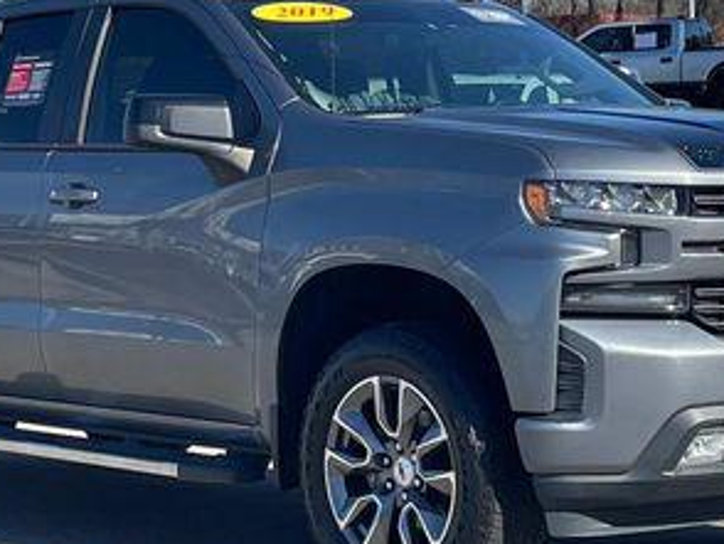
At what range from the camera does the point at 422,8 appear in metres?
7.31

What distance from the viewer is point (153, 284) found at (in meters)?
6.73

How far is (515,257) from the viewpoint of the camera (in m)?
5.65

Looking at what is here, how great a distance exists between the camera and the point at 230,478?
6491 mm

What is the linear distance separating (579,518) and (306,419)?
1010mm

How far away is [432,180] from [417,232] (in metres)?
0.16

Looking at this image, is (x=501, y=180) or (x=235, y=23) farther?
(x=235, y=23)

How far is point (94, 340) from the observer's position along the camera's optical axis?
6.95 metres

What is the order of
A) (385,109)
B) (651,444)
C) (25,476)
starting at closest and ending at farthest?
(651,444)
(385,109)
(25,476)

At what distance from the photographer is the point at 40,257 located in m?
7.13

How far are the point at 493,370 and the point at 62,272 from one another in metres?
1.84

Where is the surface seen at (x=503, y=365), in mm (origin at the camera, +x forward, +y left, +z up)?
(5682, -398, -263)

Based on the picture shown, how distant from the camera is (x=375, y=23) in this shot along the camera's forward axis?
7047 mm

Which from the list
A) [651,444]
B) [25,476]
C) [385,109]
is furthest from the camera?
[25,476]

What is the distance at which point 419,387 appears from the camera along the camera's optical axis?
5.98 meters

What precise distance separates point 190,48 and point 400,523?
6.30 feet

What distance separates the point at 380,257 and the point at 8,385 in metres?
2.03

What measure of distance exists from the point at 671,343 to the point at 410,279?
3.00ft

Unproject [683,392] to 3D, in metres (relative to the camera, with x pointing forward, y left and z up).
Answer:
(5.53, -0.88, -0.33)

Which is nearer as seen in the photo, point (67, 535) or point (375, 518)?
point (375, 518)

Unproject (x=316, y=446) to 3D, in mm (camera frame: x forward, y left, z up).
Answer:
(6275, 143, -545)

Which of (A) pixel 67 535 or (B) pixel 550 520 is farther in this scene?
(A) pixel 67 535

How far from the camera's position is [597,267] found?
18.2 feet
